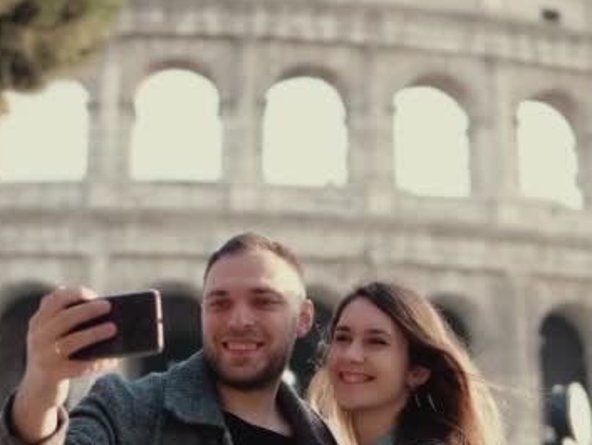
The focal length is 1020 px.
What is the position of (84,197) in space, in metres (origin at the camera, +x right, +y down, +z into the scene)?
(-3.61, -0.43, 17.46)

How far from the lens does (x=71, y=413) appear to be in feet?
7.60

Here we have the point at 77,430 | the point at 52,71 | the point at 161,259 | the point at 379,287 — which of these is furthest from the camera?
the point at 161,259

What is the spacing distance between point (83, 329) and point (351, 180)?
1607cm

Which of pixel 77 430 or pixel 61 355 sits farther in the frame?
pixel 77 430

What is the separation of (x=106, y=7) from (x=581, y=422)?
23.0 feet

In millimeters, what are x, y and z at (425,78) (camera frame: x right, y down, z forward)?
(2431, -2714, 19171)

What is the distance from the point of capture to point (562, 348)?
19.4m

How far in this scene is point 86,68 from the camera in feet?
32.0

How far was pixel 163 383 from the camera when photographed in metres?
2.46

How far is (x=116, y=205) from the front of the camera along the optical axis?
17.3 meters

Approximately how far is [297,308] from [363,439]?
44 cm

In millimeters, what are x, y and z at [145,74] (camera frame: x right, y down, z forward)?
(-2757, -2696, 18681)

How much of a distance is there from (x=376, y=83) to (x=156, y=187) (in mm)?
4447

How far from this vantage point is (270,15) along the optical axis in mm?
18655

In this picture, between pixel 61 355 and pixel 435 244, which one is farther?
pixel 435 244

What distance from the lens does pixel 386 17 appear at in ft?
61.8

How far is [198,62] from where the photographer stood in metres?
18.7

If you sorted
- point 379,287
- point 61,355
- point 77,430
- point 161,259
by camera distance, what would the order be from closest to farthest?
point 61,355
point 77,430
point 379,287
point 161,259

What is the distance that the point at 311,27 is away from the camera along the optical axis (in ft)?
61.3

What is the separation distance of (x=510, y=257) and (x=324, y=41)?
5.17 metres

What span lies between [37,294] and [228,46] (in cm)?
564
